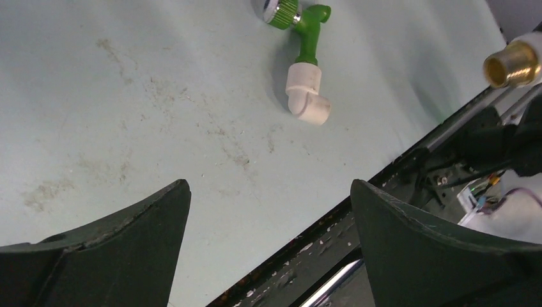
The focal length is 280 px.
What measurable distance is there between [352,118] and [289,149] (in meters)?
0.101

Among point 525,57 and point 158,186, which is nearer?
point 525,57

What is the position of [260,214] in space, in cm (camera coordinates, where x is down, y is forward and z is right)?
(6.5, 29.6, -1.3)

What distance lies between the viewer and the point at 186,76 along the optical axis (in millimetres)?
285

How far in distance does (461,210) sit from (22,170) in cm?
52.2

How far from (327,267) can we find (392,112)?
0.224 metres

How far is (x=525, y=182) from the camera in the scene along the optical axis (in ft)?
1.496

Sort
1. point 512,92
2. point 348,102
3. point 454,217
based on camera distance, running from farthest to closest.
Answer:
point 512,92
point 454,217
point 348,102

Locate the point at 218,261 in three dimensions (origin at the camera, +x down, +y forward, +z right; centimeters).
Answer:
(10.8, 27.5, -5.4)

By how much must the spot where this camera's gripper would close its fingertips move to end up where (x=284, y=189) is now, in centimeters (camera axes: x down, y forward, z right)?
(2.2, 16.0, 1.6)

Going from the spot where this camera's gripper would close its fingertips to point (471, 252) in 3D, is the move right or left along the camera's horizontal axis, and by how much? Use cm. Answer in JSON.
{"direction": "right", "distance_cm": 4.4}

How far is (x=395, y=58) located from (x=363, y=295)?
0.322 m

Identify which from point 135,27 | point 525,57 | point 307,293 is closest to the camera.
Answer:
point 525,57

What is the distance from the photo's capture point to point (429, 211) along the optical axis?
0.376 meters

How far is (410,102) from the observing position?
0.396 m

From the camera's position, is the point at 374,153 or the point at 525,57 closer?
the point at 525,57

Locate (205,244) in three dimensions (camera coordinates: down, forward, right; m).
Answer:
(0.090, 0.272, -0.067)

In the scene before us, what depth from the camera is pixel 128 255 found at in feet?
0.278

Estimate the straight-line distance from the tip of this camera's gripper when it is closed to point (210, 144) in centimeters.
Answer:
15.2

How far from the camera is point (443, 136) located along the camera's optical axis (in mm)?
406

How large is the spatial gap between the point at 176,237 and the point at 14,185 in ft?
0.636

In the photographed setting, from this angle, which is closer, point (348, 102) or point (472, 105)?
point (348, 102)

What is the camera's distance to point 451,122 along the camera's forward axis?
41.8 centimetres

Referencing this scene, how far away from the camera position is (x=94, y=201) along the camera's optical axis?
242mm

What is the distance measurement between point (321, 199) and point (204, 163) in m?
0.142

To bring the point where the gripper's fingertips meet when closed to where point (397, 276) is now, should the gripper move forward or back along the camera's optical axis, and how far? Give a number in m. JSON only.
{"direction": "back", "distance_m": 0.059}

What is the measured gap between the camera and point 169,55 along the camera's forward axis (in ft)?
0.921
